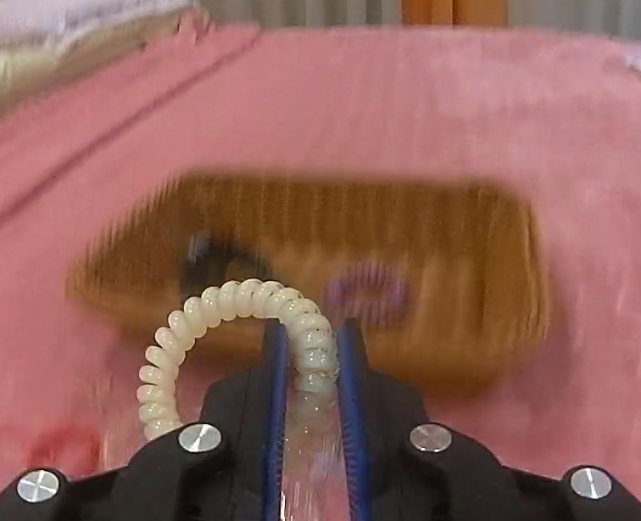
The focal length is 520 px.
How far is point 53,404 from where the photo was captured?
0.296 meters

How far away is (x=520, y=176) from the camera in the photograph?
519 mm

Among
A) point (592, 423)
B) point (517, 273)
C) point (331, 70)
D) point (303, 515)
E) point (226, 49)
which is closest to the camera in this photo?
point (303, 515)

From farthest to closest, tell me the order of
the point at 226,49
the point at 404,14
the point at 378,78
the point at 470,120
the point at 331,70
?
the point at 404,14 > the point at 226,49 > the point at 331,70 > the point at 378,78 > the point at 470,120

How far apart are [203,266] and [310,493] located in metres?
0.163

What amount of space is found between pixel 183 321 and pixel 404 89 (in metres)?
0.761

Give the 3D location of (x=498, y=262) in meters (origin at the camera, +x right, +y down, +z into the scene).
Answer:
(0.122, 0.003, 0.344)

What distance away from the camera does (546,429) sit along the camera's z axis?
0.850 feet

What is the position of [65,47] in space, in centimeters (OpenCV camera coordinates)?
(-50.1, -40.8, 87.6)

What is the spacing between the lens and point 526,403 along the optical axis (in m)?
0.278

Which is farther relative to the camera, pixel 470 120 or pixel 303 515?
pixel 470 120

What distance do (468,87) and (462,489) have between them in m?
0.833

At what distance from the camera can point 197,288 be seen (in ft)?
1.106

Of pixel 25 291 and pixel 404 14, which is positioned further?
pixel 404 14

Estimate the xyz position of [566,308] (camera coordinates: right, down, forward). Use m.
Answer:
(0.174, 0.037, 0.341)

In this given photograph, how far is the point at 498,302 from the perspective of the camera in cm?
31.6

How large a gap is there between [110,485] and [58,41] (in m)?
1.035

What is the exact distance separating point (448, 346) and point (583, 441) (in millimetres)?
102

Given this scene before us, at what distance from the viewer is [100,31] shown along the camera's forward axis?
38.87 inches

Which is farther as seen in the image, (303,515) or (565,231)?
(565,231)

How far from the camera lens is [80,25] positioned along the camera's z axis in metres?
0.935

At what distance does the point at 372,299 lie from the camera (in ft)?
1.090

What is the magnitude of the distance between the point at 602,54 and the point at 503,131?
673 millimetres
